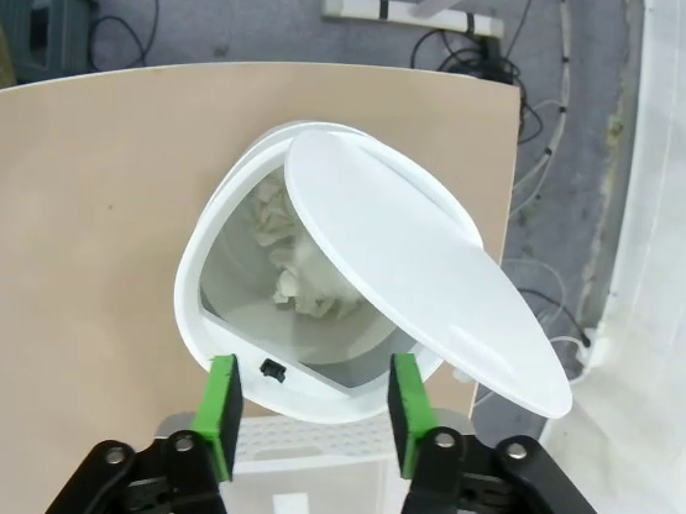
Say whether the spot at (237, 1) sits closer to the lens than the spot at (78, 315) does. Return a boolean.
False

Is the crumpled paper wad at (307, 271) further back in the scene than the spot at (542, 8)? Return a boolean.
False

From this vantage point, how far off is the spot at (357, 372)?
The distance from the camera to the spot at (357, 372) comes out to 24.6 centimeters.

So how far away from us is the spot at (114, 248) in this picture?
The depth of the spot at (114, 248) is 30.4 centimeters.

